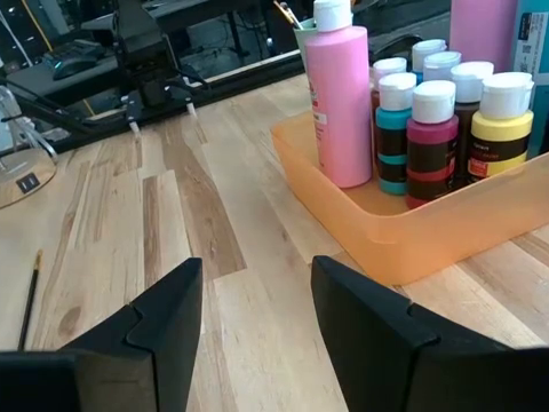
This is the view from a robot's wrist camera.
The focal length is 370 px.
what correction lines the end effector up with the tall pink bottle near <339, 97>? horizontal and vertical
right by 8.1 cm and up by 3.2 cm
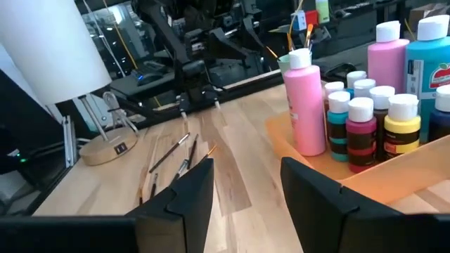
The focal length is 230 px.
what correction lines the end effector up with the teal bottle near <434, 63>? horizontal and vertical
right by 23.6 cm and up by 3.2 cm
